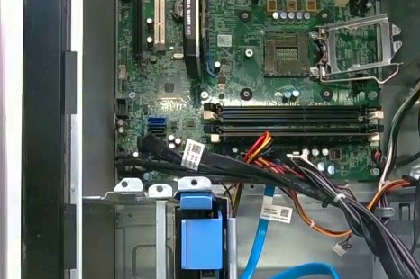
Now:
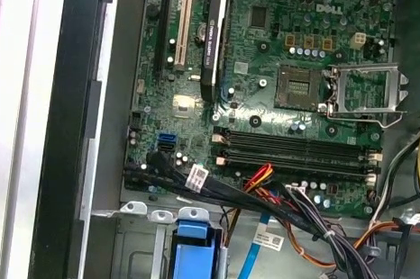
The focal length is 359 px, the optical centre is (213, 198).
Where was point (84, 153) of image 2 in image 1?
[66, 130]
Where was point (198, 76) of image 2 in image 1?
[181, 54]
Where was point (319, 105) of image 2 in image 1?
[310, 69]
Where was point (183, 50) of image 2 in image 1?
[162, 29]
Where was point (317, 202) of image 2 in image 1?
[321, 169]
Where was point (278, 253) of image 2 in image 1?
[288, 226]
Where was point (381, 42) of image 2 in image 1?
out of view
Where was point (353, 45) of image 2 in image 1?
[338, 2]
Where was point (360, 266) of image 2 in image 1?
[378, 226]
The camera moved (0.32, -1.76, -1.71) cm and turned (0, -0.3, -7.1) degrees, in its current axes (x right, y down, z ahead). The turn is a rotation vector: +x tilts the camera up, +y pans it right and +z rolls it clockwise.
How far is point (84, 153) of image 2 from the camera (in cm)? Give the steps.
In image 1: (66, 130)
Lens distortion: small
With the camera's turn undone = (66, 130) rotated by (0, 0.3, 7.1) degrees = (78, 113)
Disparity in y = 113 - 153 = -40 px
Pixels from centre = 113 - 198 = -85 px
Depth = (focal length * move down - pixels from centre * move ahead) / disparity = (359 * (-1.76) - (-85) * (-1.71)) / (-40) = (-631.84 - 145.35) / (-40) = -777.19 / (-40) = 19.4 cm
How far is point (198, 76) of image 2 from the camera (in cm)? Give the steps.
In image 1: (181, 54)
Lens distortion: small
With the camera's turn undone = (181, 54) rotated by (0, 0.3, 7.1) degrees = (201, 51)
Disparity in y = 51 - 76 = -25 px
Pixels from centre = 51 - 198 = -147 px
Depth = (focal length * move down - pixels from centre * move ahead) / disparity = (359 * (-1.76) - (-147) * (-1.71)) / (-25) = (-631.84 - 251.37) / (-25) = -883.21 / (-25) = 35.3 cm
